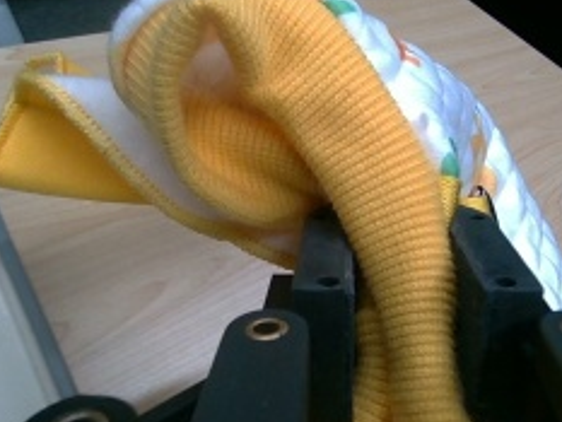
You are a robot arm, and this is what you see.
* **larger camera distance the cloth at column 314, row 119 or the surface at column 66, row 251:** the surface at column 66, row 251
* **larger camera distance the surface at column 92, row 20 or the surface at column 75, row 305:** the surface at column 92, row 20
* **larger camera distance the surface at column 54, row 20 or the surface at column 493, row 297:** the surface at column 54, row 20
